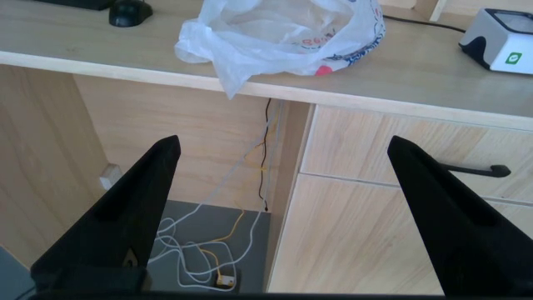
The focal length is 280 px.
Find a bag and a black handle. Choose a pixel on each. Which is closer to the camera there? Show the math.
Bag: pixel (313, 47), depth ≈ 36.4 cm
Black handle: pixel (498, 172), depth ≈ 40.5 cm
Comparison: 36.4 < 40.5
Closer: bag
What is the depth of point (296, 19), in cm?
49.8
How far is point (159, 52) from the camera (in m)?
0.402
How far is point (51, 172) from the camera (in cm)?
90.3
